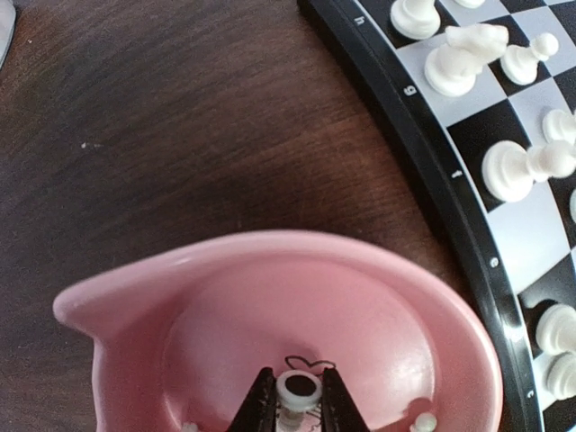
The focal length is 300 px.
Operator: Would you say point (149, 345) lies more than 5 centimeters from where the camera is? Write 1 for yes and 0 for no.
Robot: 1
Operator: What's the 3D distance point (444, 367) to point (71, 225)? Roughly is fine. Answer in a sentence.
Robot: A string stretched from point (444, 367) to point (71, 225) would measure 17 centimeters.
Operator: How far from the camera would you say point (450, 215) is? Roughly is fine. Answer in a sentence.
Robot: The camera is separated from point (450, 215) by 9 centimeters.
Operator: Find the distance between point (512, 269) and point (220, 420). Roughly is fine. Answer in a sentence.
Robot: The Euclidean distance from point (512, 269) to point (220, 420) measures 12 centimeters.
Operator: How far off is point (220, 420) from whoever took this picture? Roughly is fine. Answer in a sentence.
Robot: The distance between the lens and point (220, 420) is 10 centimeters.
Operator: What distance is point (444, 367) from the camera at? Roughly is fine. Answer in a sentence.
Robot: The distance between the lens and point (444, 367) is 9 centimeters.
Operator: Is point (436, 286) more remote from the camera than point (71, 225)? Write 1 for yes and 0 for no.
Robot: 0
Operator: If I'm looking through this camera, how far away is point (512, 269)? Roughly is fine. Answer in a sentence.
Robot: The camera depth at point (512, 269) is 9 centimeters.
